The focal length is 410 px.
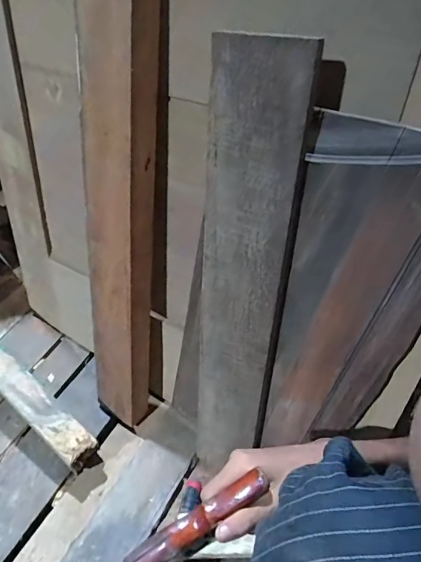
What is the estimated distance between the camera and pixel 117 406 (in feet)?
2.510

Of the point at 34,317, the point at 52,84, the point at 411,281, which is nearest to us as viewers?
the point at 411,281

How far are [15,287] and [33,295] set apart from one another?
201mm

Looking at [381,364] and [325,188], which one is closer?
[325,188]

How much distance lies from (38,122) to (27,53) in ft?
0.329

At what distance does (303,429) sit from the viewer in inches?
22.84

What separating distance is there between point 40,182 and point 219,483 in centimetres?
58.9

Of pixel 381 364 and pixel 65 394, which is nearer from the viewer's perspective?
pixel 381 364

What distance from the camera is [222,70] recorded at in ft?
1.270

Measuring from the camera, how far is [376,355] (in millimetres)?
470

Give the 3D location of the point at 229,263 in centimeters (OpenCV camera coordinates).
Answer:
(2.3, -2.1, 48.4)

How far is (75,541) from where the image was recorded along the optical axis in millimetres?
656

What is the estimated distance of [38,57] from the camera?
0.617 m

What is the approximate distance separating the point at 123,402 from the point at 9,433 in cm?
24.1

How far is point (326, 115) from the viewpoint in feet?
1.242

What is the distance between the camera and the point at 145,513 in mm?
672

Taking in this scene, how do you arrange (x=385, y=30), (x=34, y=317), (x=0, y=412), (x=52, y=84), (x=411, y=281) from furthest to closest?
(x=34, y=317), (x=0, y=412), (x=52, y=84), (x=411, y=281), (x=385, y=30)

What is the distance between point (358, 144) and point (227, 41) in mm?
153

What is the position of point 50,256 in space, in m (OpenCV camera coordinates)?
(-0.320, -0.050, 0.816)

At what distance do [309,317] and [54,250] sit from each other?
0.535 m

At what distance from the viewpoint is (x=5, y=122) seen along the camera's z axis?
2.370ft

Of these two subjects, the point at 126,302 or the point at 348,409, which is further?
the point at 126,302

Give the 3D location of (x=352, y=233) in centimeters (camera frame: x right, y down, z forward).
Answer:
(14.3, -4.8, 41.2)
